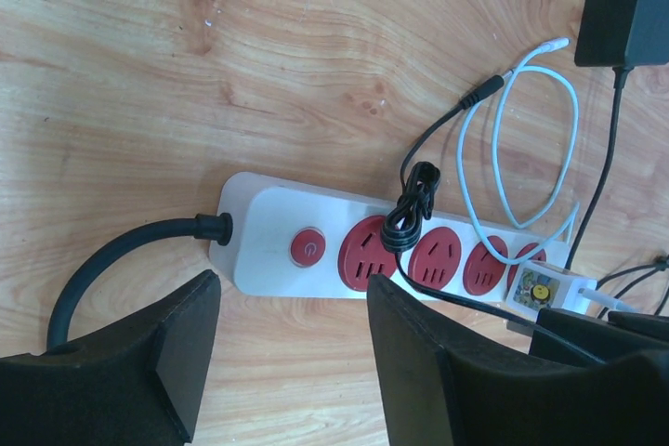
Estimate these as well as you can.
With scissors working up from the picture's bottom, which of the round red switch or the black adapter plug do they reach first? the round red switch
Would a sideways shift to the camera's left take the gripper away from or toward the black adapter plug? away from
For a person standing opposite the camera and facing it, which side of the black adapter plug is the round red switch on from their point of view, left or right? right
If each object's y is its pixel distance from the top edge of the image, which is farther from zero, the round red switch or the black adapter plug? the round red switch
